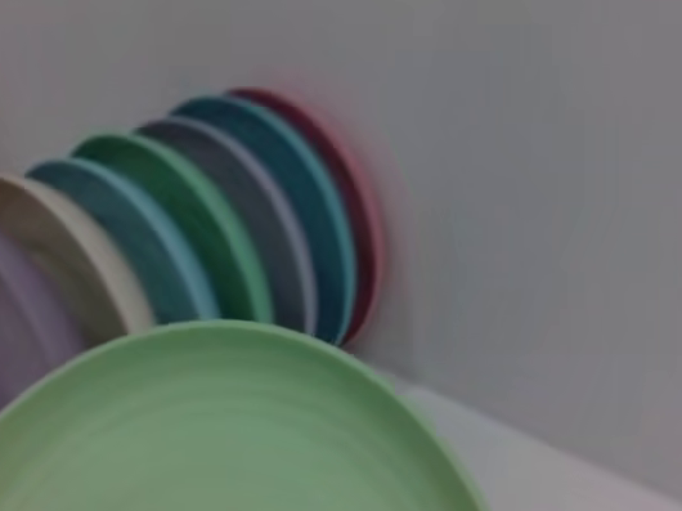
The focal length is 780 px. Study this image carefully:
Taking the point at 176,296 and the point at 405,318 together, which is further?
the point at 405,318

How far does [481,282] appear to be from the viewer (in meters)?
0.477

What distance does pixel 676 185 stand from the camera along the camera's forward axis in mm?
383

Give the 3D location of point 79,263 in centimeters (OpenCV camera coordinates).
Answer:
(-12.4, 0.4, 36.9)

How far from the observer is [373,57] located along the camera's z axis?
0.452 metres

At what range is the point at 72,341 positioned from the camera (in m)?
0.334

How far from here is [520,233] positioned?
0.446 meters

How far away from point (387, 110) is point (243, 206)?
104mm

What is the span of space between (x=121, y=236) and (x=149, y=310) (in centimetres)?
5.0

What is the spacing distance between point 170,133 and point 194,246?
0.088 m

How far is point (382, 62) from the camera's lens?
44.9 cm

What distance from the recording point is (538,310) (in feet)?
1.516

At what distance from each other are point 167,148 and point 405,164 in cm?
14.3

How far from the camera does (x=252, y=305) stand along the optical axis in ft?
1.317

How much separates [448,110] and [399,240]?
99 millimetres

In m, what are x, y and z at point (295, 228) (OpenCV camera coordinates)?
(-0.026, -0.015, 0.437)

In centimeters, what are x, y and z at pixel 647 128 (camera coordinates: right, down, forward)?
(14.6, -6.1, 37.8)

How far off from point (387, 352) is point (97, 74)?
1.030ft

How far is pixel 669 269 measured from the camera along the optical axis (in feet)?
1.325
